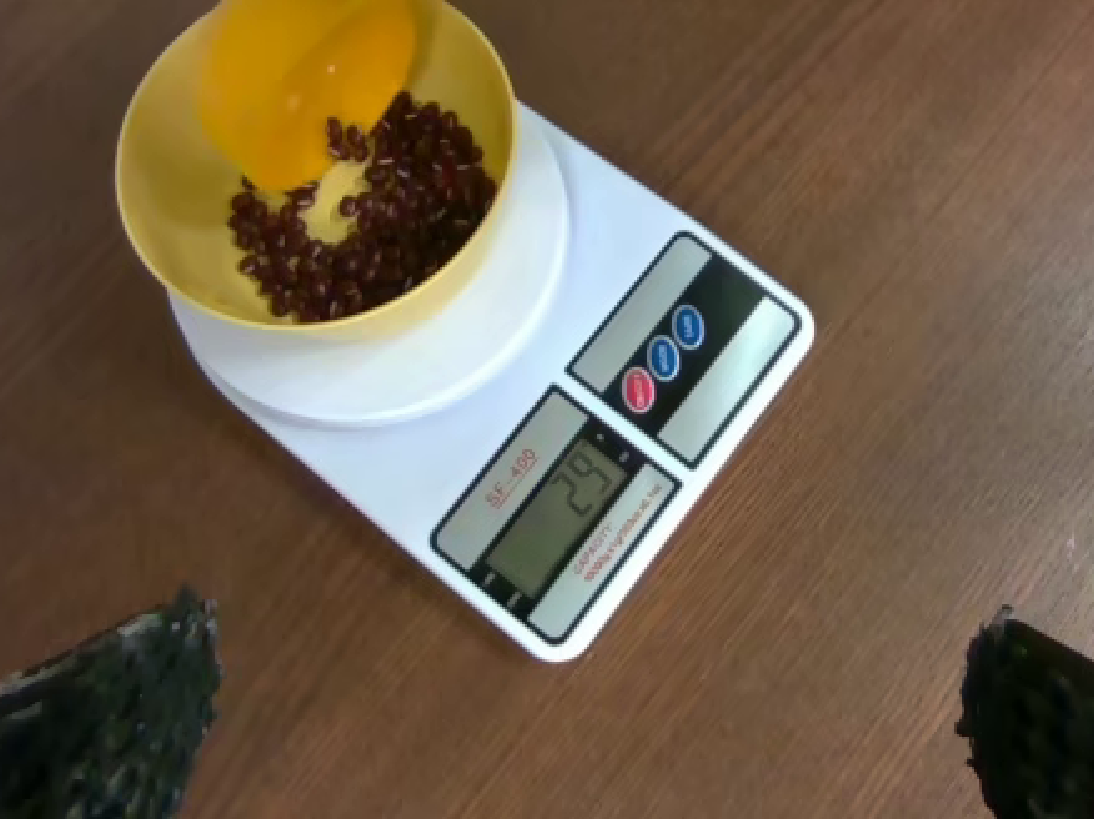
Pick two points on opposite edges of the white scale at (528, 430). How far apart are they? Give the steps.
Physical size ~ 15.1 cm
Edge pixels: (353, 506), (618, 171)
Size in pixels = sqrt((618 - 353)**2 + (506 - 171)**2) = 427 px
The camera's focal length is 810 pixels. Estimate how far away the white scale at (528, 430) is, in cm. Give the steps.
Depth = focal length * physical size / size in pixels = 810 * 15.1 / 427 = 28.6 cm
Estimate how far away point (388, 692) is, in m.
0.274
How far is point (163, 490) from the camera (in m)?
0.297
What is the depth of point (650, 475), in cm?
27.5
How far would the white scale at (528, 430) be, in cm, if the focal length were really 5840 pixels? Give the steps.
Depth = focal length * physical size / size in pixels = 5840 * 15.1 / 427 = 206.5 cm
